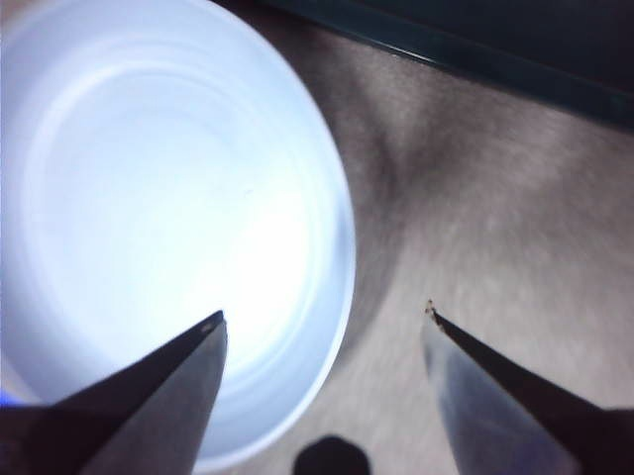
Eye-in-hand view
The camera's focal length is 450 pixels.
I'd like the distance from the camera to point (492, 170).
~6.4 in.
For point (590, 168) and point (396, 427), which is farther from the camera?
Point (396, 427).
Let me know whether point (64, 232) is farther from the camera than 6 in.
Yes.
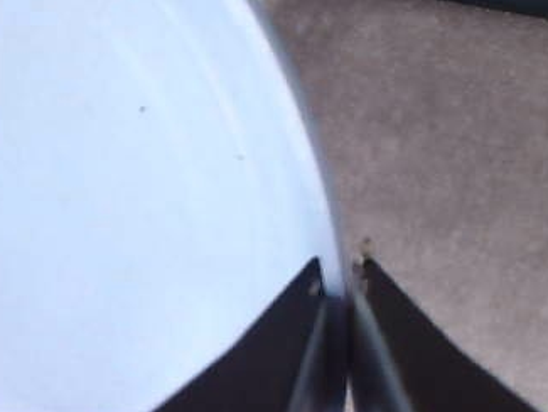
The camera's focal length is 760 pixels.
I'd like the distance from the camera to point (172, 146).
~6.3 in.
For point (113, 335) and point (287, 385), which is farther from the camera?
Point (113, 335).
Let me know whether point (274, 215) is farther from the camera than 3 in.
Yes.
